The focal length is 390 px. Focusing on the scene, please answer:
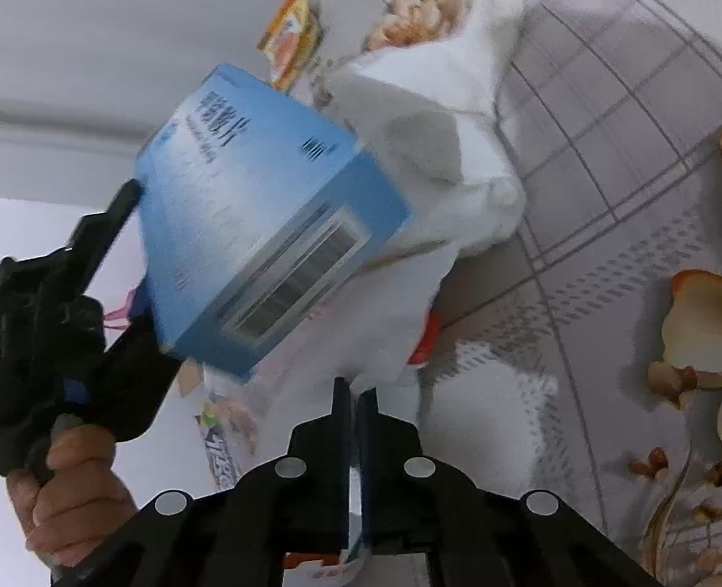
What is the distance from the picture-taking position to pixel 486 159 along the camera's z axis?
0.121 metres

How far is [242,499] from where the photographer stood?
6.7 cm

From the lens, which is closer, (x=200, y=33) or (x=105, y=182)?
(x=200, y=33)

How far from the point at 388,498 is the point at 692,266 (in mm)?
94

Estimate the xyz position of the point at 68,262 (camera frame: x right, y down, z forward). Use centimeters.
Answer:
(-12.4, -1.4, 13.0)

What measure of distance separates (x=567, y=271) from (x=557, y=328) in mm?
18

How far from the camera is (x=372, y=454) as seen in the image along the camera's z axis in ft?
0.283

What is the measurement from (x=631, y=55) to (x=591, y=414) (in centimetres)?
11.2

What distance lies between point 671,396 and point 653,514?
0.111 ft

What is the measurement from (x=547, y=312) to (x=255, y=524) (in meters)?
0.100

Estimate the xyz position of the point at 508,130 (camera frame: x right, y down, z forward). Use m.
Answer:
(0.054, -0.060, 0.128)

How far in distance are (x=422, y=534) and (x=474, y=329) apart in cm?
8.4

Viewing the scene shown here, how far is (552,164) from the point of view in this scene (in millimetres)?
112

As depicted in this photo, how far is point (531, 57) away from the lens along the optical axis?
11.7cm

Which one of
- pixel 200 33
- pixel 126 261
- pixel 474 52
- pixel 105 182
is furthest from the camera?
pixel 126 261

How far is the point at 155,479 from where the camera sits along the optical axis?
126.7cm

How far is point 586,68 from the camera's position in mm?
98

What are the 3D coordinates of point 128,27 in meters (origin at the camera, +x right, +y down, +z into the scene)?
(-0.585, -0.675, 0.677)

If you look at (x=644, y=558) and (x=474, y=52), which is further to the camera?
(x=474, y=52)

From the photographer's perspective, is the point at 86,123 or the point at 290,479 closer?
the point at 290,479

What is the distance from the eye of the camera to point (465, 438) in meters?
0.132

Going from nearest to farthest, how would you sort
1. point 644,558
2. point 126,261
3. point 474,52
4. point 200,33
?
point 644,558 < point 474,52 < point 200,33 < point 126,261

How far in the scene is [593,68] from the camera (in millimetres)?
96
